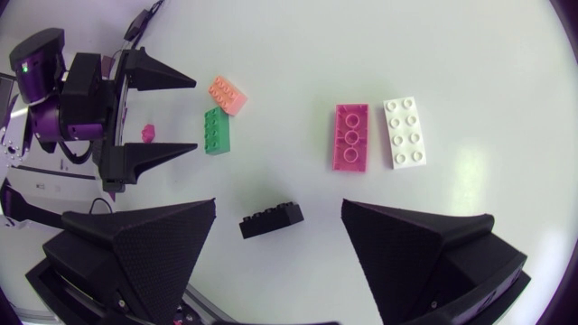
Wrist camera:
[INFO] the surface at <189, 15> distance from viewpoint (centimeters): 43.8
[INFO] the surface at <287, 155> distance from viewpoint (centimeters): 23.1
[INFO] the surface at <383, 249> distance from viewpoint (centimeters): 6.7
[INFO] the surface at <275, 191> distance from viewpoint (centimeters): 23.3
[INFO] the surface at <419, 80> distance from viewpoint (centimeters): 16.7
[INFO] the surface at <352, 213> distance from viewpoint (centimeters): 9.6
